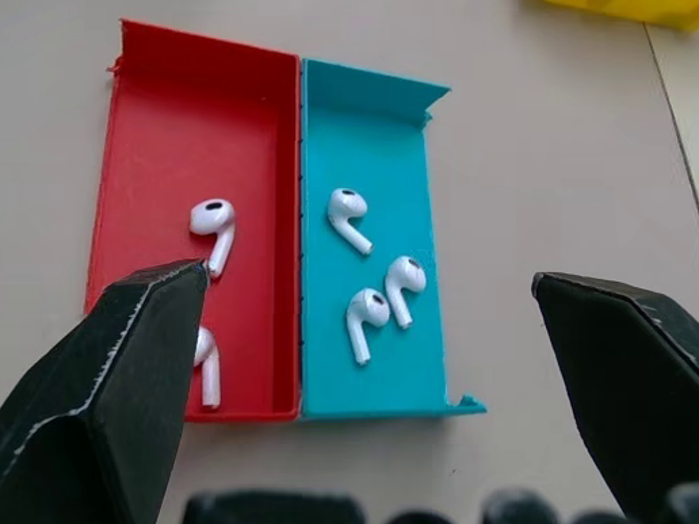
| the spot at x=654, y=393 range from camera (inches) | 2.8 |
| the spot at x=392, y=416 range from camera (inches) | 7.5 |
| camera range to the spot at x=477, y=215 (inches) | 10.6 |
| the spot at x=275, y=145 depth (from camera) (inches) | 9.4 |
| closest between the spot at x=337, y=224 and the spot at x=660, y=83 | spot at x=337, y=224 |
